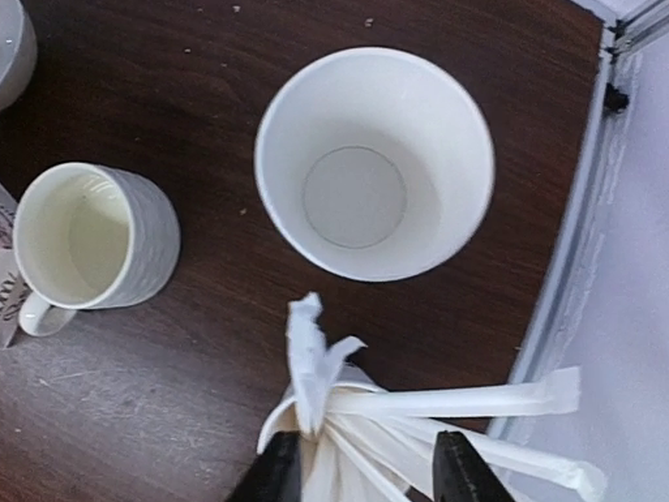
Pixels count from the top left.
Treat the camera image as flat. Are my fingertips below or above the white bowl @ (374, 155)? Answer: below
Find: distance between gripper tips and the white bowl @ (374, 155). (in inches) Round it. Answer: around 8 inches
